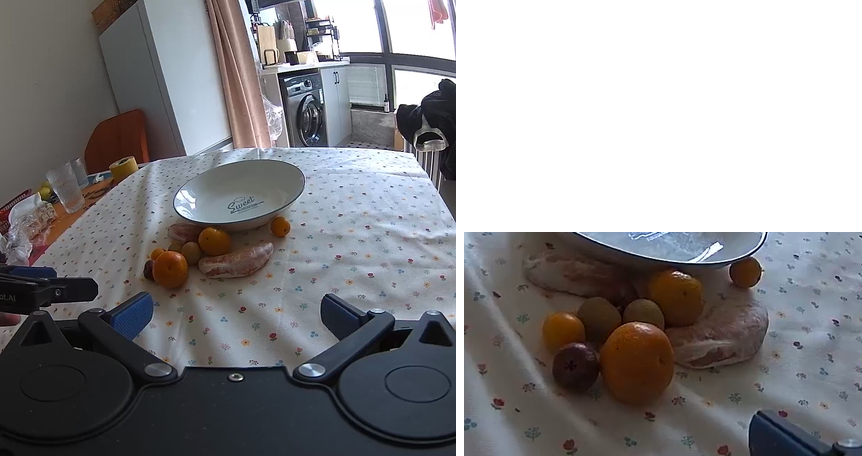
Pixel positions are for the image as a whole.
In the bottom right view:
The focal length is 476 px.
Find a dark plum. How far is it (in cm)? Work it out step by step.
Location: (576, 365)
Edge pixels: (576, 342), (576, 392)
Span in the image = 392 - 342 = 50 px
Actual span ≈ 2.7 cm
Distance from the camera = focal length × actual span / span in the image = 476 × 2.7 / 50 = 25.7 cm
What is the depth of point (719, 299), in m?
0.342
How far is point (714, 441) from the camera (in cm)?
24.5
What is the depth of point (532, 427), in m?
0.235
